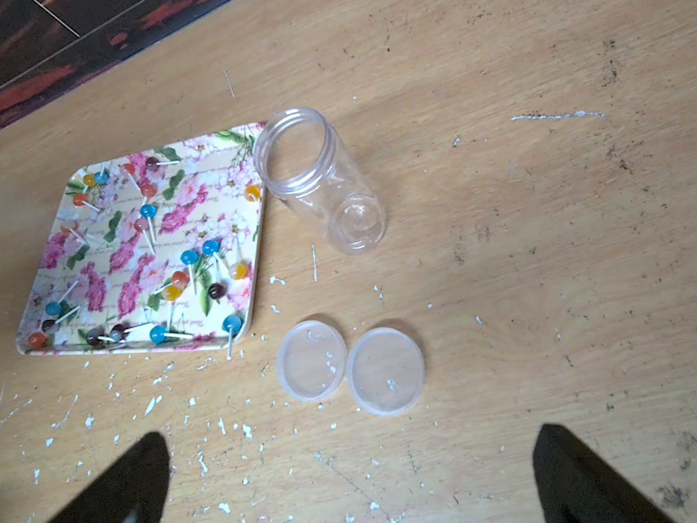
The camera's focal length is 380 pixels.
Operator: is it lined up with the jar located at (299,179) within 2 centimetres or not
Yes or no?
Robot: no
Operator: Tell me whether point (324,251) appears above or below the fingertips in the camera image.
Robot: above
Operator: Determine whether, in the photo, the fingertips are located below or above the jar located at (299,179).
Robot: below
